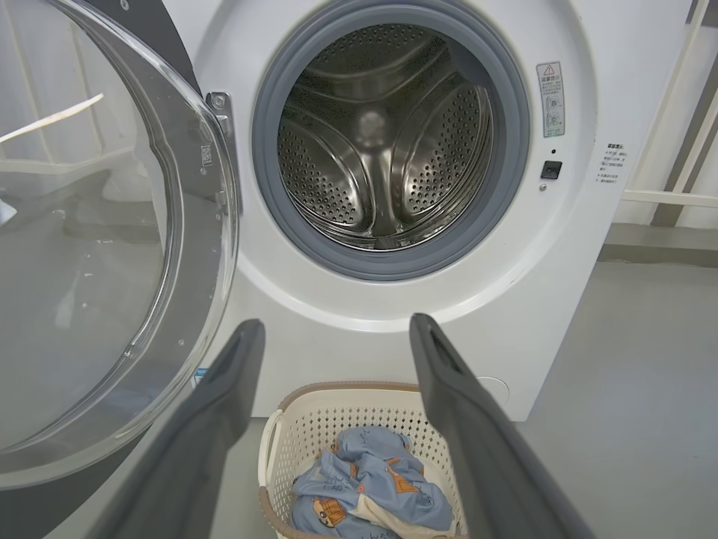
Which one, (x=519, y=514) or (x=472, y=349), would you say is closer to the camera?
(x=519, y=514)

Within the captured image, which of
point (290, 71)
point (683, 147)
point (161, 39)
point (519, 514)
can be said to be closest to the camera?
point (519, 514)

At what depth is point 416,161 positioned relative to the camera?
70.9 cm

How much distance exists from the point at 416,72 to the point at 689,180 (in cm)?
117.4

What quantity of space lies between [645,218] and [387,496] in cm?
144.0

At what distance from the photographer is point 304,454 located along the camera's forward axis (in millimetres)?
557

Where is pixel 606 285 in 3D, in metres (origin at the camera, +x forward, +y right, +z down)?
(1.111, 0.730, 0.048)

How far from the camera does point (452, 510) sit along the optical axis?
48.3cm

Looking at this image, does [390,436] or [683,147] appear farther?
[683,147]

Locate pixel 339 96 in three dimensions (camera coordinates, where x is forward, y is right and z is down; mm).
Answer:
(617, -32, -289)

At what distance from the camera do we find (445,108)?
25.83 inches

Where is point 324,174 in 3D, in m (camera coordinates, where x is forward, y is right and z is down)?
(0.682, -0.063, -0.175)

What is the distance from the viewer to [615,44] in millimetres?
367

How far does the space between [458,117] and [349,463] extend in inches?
23.44

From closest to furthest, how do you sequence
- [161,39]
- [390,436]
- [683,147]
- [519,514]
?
[519,514]
[161,39]
[390,436]
[683,147]

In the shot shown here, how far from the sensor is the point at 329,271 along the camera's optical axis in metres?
0.50

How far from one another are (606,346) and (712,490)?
34.0cm

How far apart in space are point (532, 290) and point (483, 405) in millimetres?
477

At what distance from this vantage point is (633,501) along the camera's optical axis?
0.55 metres

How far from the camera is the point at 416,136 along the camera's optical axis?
0.68m

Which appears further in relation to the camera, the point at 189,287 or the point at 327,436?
the point at 327,436

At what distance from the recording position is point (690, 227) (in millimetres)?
1339

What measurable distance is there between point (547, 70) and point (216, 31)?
33.9 centimetres
